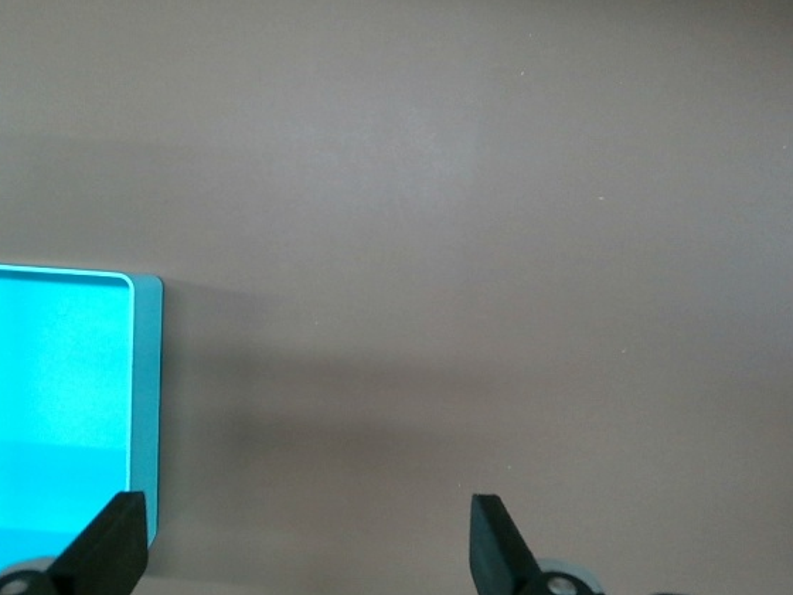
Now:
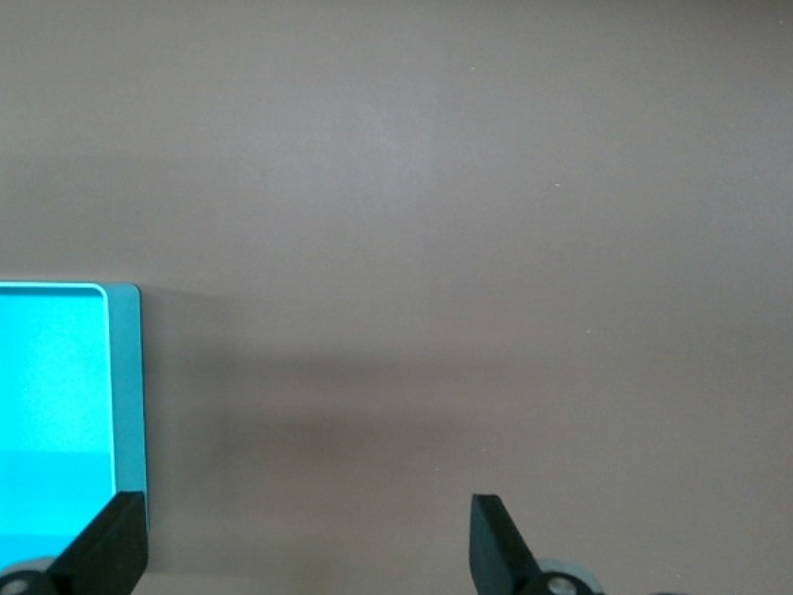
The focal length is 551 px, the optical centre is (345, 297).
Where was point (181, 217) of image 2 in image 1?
[212, 210]
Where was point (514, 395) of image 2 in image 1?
[544, 413]
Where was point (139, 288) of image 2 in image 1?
[163, 280]
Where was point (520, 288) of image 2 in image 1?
[557, 302]
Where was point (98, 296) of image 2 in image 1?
[124, 287]
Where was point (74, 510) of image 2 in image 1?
[80, 507]
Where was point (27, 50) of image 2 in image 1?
[63, 29]
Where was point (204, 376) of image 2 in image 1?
[225, 375]
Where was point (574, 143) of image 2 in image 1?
[621, 157]
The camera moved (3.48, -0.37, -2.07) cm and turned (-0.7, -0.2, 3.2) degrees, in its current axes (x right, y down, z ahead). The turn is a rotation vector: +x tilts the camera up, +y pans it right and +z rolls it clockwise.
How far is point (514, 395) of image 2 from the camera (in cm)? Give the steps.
Same point in image 1: (544, 413)
Lens distortion: small
Without the rotation = (544, 413) rotated by (0.7, 0.2, -3.2) degrees = (552, 395)
Disparity in x = 552 - 514 = 38 px
Pixels from centre = 552 - 345 = 207 px
Depth = (focal length · move right - pixels from centre · move ahead) / disparity = (551 · 3.48 - 207 · (-2.07)) / 38 = (1917.48 - (-428.49)) / 38 = 2345.97 / 38 = 61.7 cm
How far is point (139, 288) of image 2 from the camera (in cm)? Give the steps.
Same point in image 1: (163, 280)
Lens distortion: small
Without the rotation = (163, 280) rotated by (0.7, 0.2, -3.2) degrees = (164, 283)
Disparity in x = 164 - 139 = 25 px
Pixels from centre = 164 - 345 = -181 px
Depth = (focal length · move right - pixels from centre · move ahead) / disparity = (551 · 3.48 - (-181) · (-2.07)) / 25 = (1917.48 - 374.67) / 25 = 1542.81 / 25 = 61.7 cm
